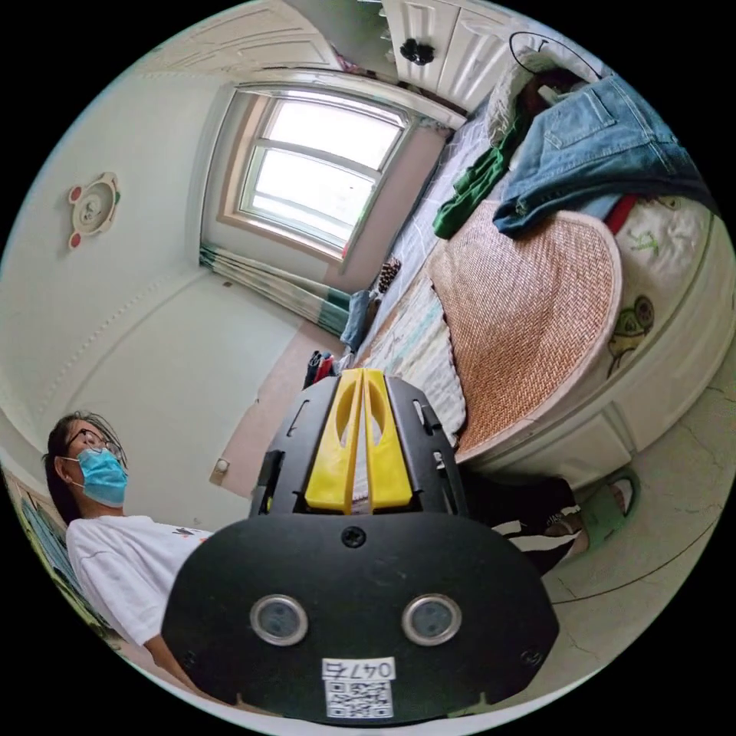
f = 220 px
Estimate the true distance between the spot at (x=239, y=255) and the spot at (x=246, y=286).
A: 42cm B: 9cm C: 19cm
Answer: A
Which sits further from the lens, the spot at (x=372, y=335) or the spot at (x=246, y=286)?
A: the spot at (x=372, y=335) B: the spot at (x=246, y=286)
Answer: B
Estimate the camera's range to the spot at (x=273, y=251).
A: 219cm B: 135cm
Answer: A
